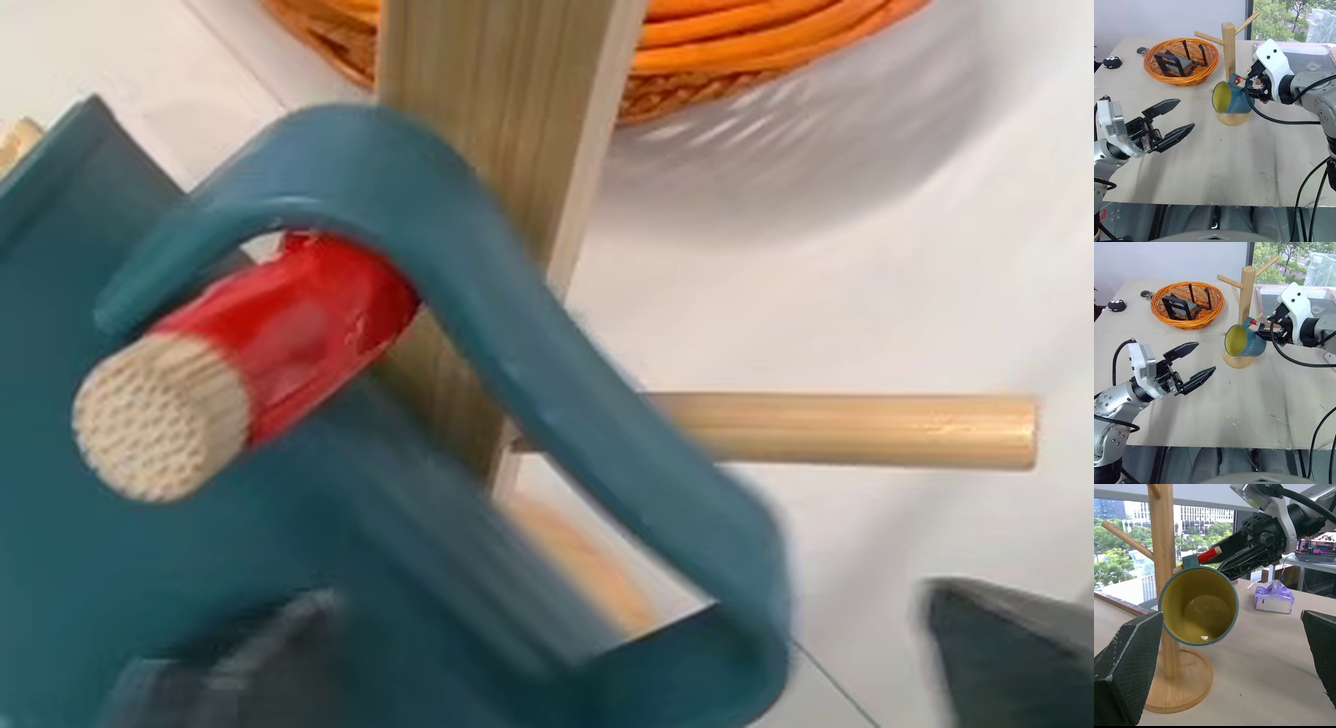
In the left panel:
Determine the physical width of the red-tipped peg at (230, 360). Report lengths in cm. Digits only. 1.1
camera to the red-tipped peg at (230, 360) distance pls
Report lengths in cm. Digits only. 8.0
